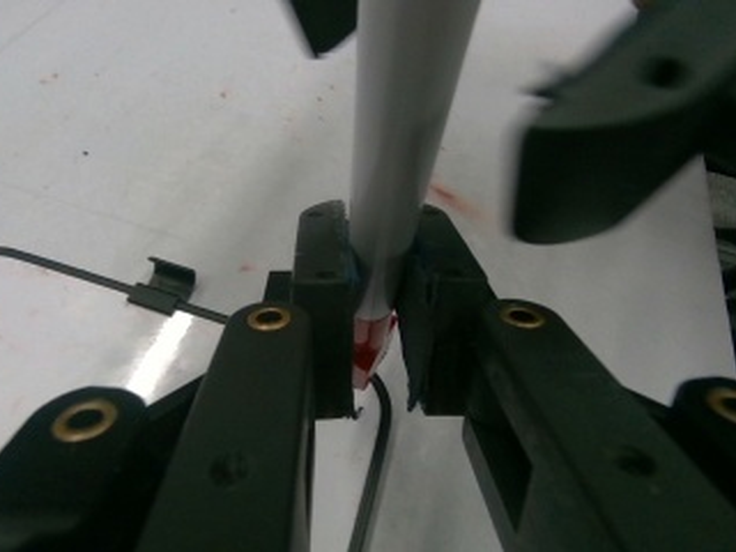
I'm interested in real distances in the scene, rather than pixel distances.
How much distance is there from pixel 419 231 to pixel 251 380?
0.158 ft

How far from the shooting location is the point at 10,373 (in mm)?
146

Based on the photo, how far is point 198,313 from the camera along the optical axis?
16.5 cm

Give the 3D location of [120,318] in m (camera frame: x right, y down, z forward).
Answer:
(-0.082, 0.014, 0.161)

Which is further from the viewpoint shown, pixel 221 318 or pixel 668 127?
pixel 221 318

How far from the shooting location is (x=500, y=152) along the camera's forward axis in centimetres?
23.5

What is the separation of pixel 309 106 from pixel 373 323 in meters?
0.159

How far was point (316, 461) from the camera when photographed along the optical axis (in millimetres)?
145

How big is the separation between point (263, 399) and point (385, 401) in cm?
10.2

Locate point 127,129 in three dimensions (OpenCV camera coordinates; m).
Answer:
(-0.106, -0.064, 0.213)

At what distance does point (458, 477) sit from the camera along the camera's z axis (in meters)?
0.151

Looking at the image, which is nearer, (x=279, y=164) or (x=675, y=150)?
(x=675, y=150)

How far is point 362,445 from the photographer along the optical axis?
0.150m

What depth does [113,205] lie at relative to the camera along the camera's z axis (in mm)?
189

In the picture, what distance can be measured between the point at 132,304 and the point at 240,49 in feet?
0.515

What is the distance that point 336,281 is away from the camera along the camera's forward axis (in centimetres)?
8.1

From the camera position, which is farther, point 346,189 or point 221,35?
point 221,35

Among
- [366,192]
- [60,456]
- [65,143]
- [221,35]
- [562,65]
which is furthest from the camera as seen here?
[562,65]

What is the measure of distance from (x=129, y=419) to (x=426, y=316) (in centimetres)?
4.9

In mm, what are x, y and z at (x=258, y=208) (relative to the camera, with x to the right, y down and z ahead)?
(-44, -27, 198)

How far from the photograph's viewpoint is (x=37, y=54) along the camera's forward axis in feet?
0.763

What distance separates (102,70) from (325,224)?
7.85 inches

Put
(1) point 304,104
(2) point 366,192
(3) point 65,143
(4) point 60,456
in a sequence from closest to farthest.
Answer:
1. (4) point 60,456
2. (2) point 366,192
3. (3) point 65,143
4. (1) point 304,104
